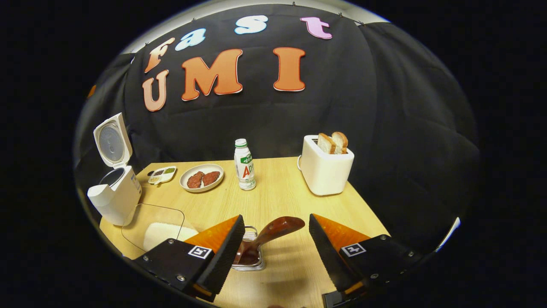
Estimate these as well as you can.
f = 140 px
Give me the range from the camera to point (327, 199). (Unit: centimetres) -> About 40.3 cm.
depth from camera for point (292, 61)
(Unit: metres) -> Somewhere near 0.531 m.
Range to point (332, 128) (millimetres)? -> The camera is 717 mm from point (332, 128).
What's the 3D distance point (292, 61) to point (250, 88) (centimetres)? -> Close to 27.4 cm.
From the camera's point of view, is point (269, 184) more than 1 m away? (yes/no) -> No
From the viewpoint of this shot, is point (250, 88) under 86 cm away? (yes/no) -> Yes
